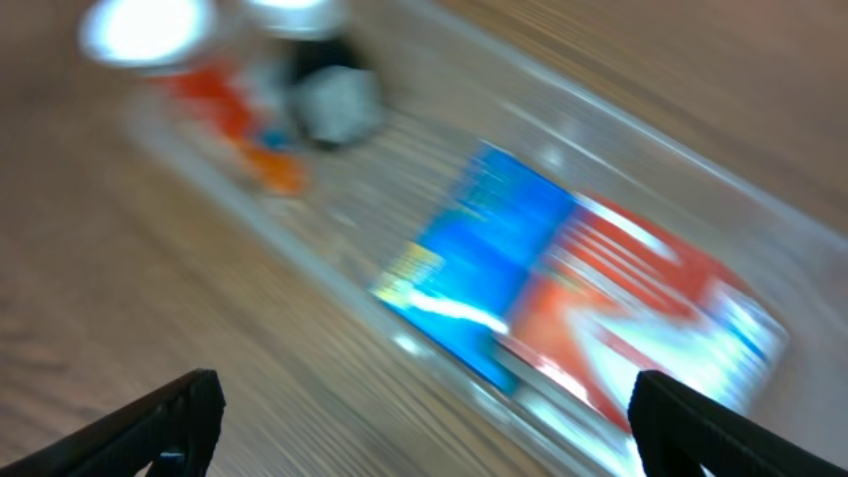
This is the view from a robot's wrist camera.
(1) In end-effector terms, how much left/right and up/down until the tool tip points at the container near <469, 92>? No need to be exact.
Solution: 33 mm to the right, 38 mm up
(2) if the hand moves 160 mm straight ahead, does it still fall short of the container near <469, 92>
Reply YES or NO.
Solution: YES
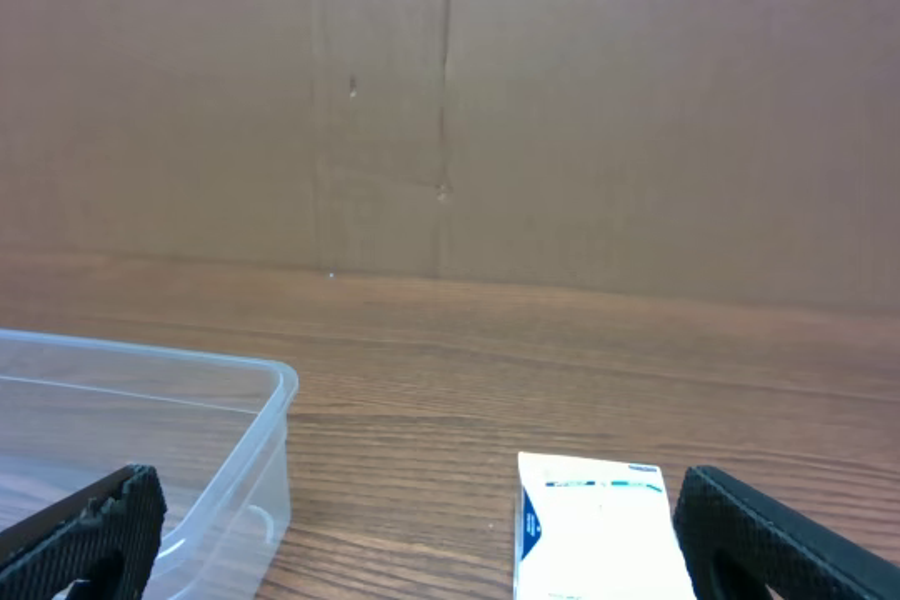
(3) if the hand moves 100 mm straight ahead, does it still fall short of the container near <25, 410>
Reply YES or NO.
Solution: YES
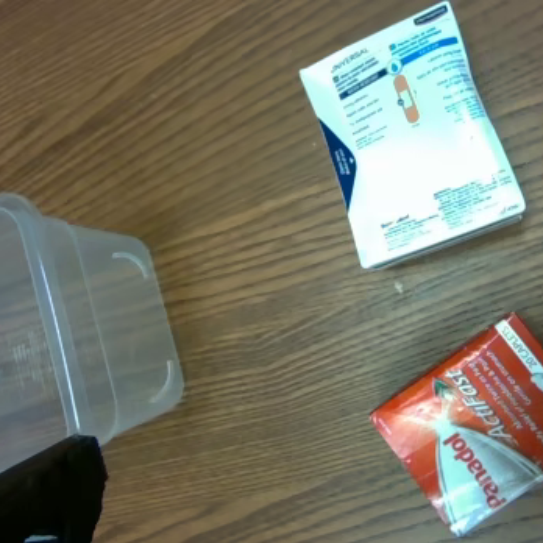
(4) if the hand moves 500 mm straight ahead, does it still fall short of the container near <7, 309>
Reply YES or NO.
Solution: NO
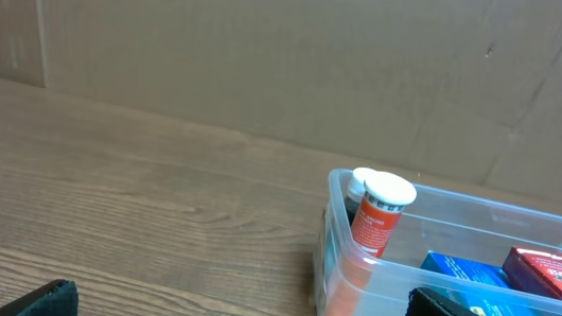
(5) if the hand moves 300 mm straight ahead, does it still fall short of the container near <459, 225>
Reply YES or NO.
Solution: NO
